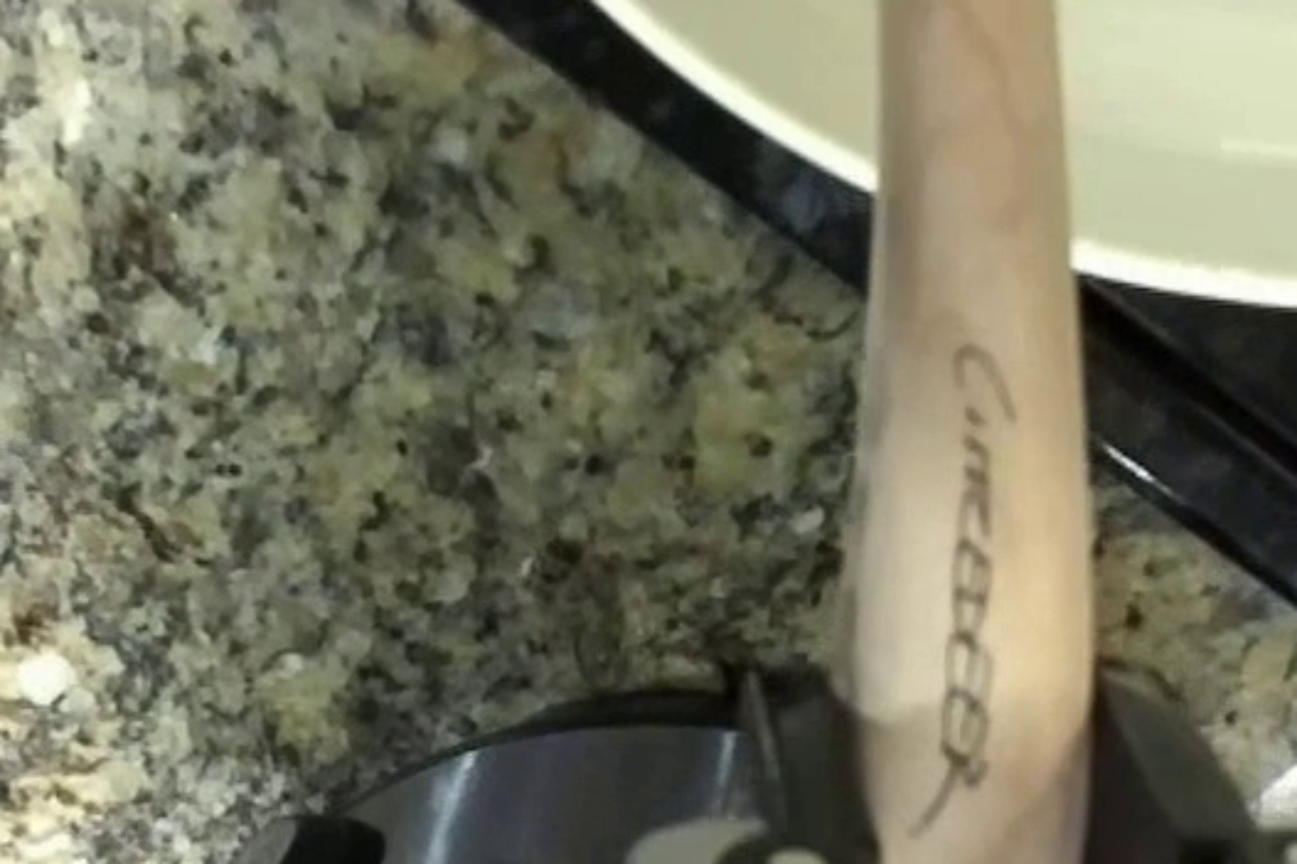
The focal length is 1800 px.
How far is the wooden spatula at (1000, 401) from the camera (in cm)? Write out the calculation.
True size ~ 2.0 cm
Edge pixels: (862, 401), (1081, 401)
Size in the image = 1081 - 862 = 219 px
Depth = focal length * true size / size in the image = 1800 * 2.0 / 219 = 16.4 cm
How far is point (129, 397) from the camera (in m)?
0.396
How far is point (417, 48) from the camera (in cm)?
34.8
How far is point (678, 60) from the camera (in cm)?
22.2
